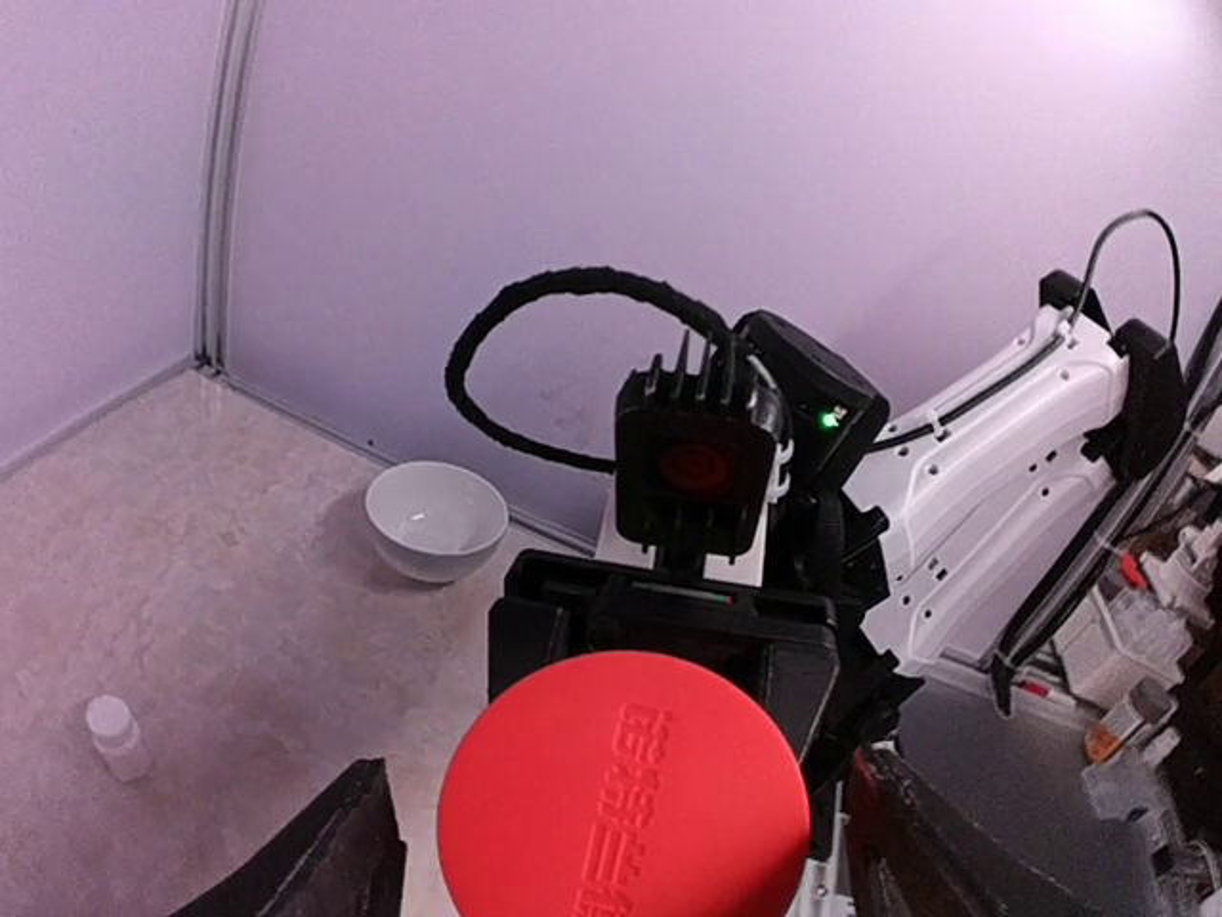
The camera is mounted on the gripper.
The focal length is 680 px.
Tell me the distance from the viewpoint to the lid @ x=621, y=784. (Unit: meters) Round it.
0.08

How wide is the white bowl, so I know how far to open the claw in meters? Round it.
0.11

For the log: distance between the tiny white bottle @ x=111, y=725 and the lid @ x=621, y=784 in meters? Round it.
0.38

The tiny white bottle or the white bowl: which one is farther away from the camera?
white bowl

